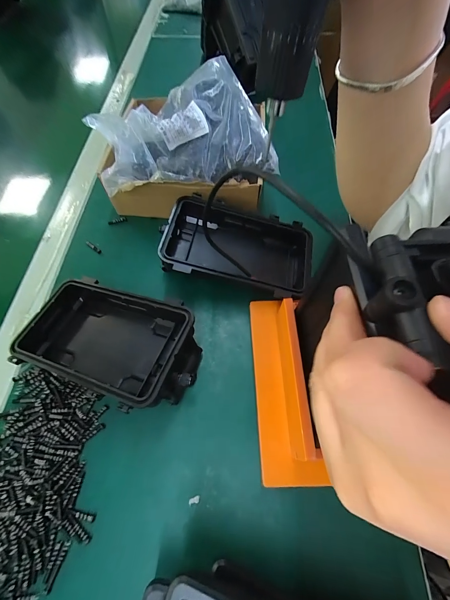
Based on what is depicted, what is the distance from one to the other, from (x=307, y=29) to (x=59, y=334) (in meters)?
0.327

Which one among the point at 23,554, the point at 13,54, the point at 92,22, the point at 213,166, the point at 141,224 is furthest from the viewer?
the point at 92,22

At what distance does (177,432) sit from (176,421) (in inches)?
0.40

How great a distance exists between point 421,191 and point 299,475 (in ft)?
0.906

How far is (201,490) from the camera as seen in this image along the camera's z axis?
9.46 inches

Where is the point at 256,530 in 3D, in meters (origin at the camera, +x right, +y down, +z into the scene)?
(0.026, 0.191, 0.221)

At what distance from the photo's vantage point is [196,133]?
317 mm

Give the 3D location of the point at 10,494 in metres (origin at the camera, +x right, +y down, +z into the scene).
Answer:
(-0.187, 0.169, 0.232)

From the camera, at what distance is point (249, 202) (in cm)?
33.8

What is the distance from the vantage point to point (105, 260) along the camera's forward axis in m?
0.362

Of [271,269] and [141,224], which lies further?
[141,224]

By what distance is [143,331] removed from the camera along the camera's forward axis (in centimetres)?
28.7

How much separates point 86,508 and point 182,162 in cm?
37.5

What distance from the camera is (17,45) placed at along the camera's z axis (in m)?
0.824

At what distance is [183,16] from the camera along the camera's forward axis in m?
0.686

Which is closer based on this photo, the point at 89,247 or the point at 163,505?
the point at 163,505

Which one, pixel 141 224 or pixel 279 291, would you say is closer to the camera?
pixel 279 291

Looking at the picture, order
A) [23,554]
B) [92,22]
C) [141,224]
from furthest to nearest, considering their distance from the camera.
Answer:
[92,22] → [141,224] → [23,554]

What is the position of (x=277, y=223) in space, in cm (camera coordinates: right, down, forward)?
(6.5, -9.6, 33.3)

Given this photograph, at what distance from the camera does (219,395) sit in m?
0.278

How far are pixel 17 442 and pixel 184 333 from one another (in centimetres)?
19.1

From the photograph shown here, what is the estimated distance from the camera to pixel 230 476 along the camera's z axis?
0.246 m

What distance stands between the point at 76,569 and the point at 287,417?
8.26 inches
